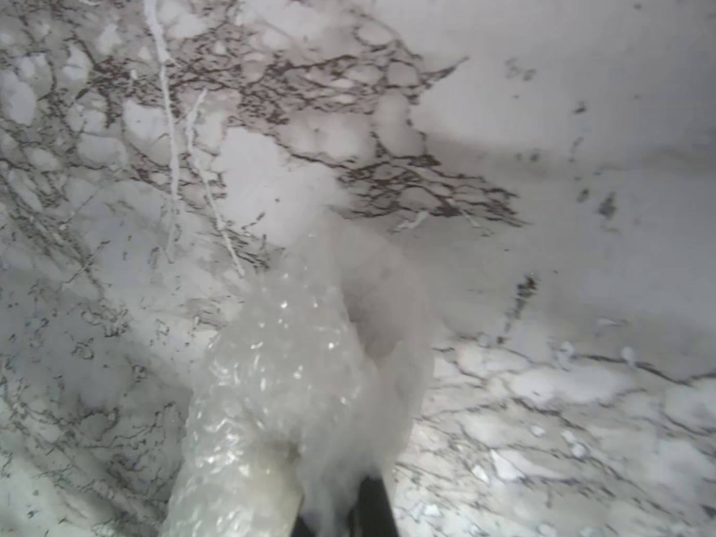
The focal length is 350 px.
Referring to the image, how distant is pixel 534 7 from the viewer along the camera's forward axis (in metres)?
0.118

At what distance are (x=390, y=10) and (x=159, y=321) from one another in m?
0.166

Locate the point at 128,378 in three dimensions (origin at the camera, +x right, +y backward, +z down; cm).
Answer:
(-12.2, -18.3, 5.4)

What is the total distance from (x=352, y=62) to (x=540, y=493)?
16.9cm

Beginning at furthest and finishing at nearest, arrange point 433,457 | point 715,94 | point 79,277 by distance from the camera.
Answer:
point 79,277 > point 433,457 > point 715,94

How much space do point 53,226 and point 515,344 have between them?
0.775ft

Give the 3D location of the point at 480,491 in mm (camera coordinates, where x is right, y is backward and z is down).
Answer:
(48, -141, 81)

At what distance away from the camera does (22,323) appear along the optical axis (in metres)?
0.201

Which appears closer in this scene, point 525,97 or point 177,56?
point 525,97

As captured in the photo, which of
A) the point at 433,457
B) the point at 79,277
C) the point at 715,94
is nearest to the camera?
the point at 715,94

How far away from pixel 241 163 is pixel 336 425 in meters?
0.111

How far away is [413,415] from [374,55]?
0.132m

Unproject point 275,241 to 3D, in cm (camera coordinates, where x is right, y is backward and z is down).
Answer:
(-3.6, -15.2, -1.1)

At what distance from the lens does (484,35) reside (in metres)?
0.123

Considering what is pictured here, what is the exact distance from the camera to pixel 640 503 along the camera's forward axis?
0.418 feet

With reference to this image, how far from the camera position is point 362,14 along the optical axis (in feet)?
0.436

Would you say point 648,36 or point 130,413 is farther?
point 130,413

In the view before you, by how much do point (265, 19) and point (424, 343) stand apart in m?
0.141

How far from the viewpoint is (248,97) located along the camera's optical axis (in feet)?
0.487

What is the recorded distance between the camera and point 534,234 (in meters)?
0.126

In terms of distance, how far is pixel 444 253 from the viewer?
13.5cm

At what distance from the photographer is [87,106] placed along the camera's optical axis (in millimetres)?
172
